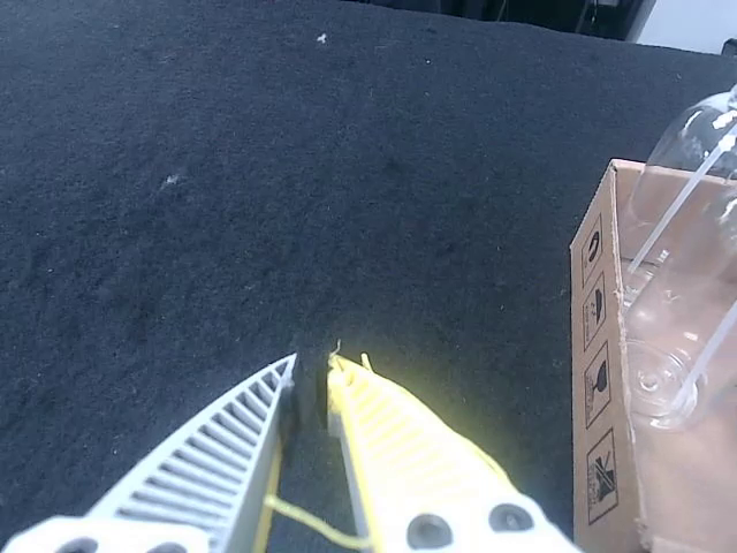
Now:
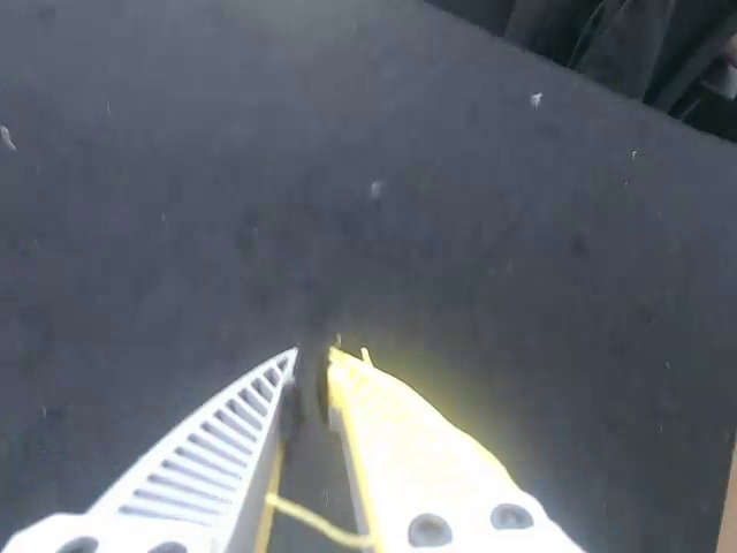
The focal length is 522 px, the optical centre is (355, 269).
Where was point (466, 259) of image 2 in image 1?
[282, 211]
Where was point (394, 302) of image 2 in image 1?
[216, 281]
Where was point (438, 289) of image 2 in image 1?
[259, 251]
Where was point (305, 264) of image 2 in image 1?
[111, 276]
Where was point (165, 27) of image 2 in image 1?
out of view
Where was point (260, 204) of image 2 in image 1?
[47, 231]
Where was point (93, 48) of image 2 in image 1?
out of view
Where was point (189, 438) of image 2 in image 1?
on the gripper
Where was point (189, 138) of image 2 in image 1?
out of view
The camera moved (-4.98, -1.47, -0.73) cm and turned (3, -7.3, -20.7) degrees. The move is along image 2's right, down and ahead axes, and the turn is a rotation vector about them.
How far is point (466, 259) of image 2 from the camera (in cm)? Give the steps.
In image 1: (282, 211)
Lens distortion: small
Without the rotation = (282, 211) rotated by (-3, 7.3, 20.7) degrees = (368, 228)
Disparity in x = 368 − 466 = -98 px
Pixels from centre = 368 − 355 = 13 px
Depth = (focal length × move right − pixels from centre × move ahead) / disparity = (522 × (-4.98) − 13 × (-0.73)) / (-98) = (-2599.56 − (-9.49)) / (-98) = -2590.07 / (-98) = 26.4 cm
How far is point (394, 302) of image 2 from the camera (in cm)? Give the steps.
In image 1: (216, 281)
Lens distortion: small
Without the rotation = (216, 281) rotated by (-3, 7.3, 20.7) degrees = (284, 270)
Disparity in x = 284 − 394 = -110 px
Pixels from centre = 284 − 355 = -71 px
Depth = (focal length × move right − pixels from centre × move ahead) / disparity = (522 × (-4.98) − (-71) × (-0.73)) / (-110) = (-2599.56 − 51.83) / (-110) = -2651.39 / (-110) = 24.1 cm
